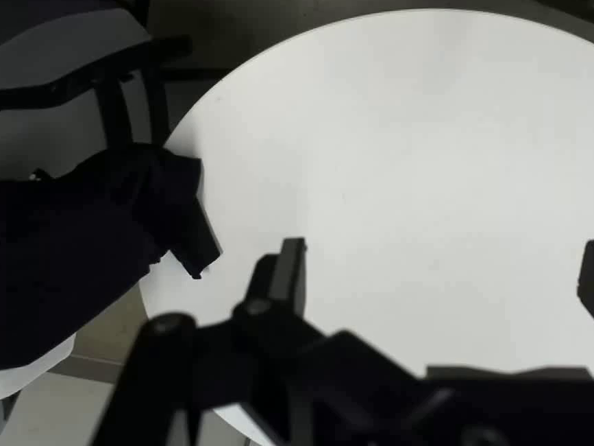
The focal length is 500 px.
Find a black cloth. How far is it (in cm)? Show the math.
Pixel: (31, 252)
Edges: (32, 181), (97, 314)
Size in the image = √((97 − 32)² + (314 − 181)²) = 148 px
Physical size ≈ 15.8 cm
Depth = focal length × physical size / size in the image = 500 × 15.8 / 148 = 53.4 cm
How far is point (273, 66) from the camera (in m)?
0.62
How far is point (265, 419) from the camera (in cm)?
11.1
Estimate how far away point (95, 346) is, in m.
2.21
